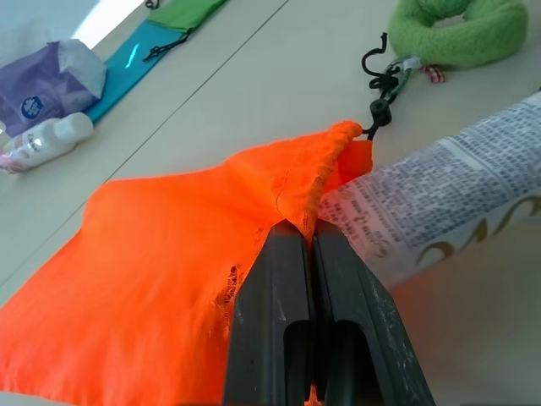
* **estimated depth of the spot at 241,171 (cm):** 15.4
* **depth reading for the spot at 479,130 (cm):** 12.4
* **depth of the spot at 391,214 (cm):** 11.2
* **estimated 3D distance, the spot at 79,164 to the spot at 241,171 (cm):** 26.5
